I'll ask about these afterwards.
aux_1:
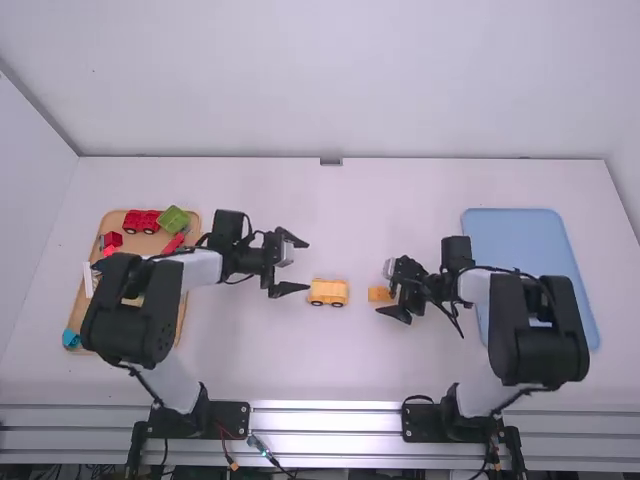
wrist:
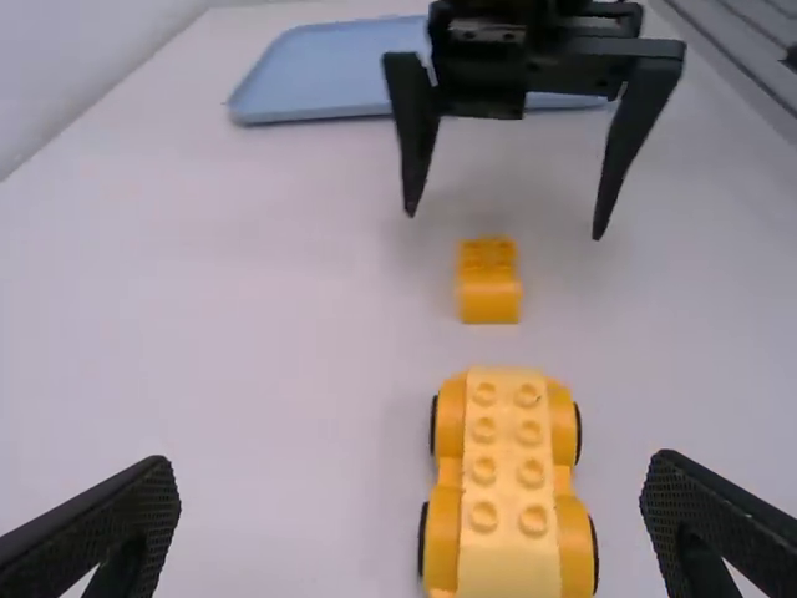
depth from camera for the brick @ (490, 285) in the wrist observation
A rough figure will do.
256mm
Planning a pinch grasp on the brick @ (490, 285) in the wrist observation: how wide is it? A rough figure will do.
34mm
